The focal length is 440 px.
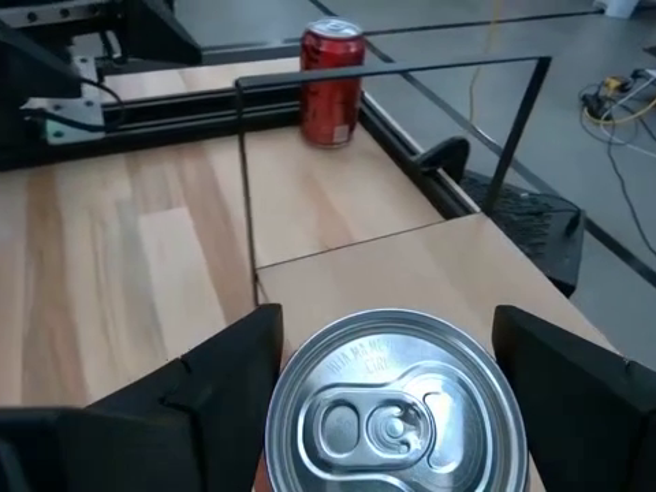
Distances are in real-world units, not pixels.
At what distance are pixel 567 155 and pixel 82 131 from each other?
2.249m

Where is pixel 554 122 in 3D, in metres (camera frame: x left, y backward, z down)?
(-1.239, -2.364, -0.677)

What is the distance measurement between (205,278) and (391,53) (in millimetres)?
2821

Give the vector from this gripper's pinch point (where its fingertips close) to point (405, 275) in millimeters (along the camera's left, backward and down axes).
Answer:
(-40, -205, 2)

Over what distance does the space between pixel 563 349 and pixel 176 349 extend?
28.5 centimetres

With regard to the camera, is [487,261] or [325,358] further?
[487,261]

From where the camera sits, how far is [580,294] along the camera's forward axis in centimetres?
151.1

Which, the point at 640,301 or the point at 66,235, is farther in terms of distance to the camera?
the point at 640,301

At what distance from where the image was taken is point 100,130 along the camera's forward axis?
45.7 centimetres

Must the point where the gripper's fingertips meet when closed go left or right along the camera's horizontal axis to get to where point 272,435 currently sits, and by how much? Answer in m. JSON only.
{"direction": "left", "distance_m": 0.026}

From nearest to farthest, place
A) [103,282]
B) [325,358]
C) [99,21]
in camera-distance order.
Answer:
[325,358]
[99,21]
[103,282]

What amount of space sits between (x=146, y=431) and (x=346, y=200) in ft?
1.310

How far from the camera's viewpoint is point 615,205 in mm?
1890

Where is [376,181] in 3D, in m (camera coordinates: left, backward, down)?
(-0.052, -0.468, -0.068)

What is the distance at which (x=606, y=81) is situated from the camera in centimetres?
259.3

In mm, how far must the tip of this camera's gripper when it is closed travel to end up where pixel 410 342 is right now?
12

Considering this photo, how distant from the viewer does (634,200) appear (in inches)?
75.66

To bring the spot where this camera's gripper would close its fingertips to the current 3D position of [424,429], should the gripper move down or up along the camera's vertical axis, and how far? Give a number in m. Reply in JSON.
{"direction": "down", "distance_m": 0.019}

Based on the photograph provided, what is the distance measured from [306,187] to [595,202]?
6.154ft

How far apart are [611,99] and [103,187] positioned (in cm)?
290.4

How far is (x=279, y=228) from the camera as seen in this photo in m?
0.407

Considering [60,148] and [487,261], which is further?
[60,148]

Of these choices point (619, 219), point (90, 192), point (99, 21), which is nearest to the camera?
point (99, 21)

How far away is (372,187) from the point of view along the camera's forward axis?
459mm

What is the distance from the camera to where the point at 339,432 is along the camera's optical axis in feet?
0.294

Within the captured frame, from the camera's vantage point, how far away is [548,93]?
259.6 cm

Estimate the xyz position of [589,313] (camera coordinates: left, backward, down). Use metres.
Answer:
(-0.887, -1.455, 0.229)
